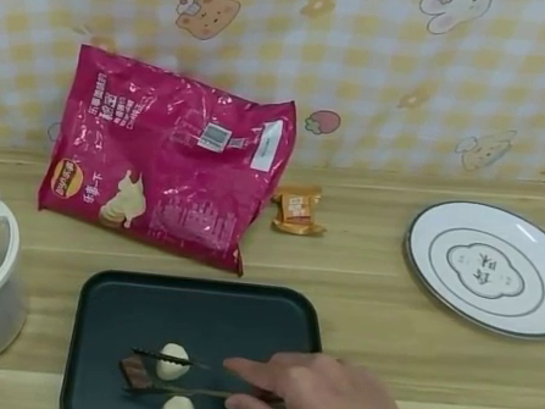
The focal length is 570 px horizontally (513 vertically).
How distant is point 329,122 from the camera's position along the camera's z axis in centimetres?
70.2

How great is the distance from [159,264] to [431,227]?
12.71 inches

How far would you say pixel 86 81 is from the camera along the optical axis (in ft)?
1.992

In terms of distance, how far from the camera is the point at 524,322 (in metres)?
0.681

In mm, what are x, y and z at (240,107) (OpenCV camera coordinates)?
(-33, -119, 636)

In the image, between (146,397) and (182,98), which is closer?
(146,397)

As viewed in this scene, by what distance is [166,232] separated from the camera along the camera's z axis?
61.6 centimetres

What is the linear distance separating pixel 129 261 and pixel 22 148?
0.231 m

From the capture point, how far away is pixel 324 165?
0.770 meters

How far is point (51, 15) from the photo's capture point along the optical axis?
0.538 metres

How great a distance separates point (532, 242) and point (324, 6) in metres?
0.388

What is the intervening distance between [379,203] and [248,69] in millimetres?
242

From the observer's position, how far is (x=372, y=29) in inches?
23.91

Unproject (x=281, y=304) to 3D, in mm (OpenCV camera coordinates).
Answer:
(6, 111, 626)

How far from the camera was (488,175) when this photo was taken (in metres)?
0.819

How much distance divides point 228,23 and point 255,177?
181mm

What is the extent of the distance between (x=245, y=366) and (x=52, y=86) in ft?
1.288

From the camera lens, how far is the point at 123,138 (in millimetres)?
610

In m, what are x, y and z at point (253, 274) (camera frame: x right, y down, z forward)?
(-0.023, 0.083, 0.650)
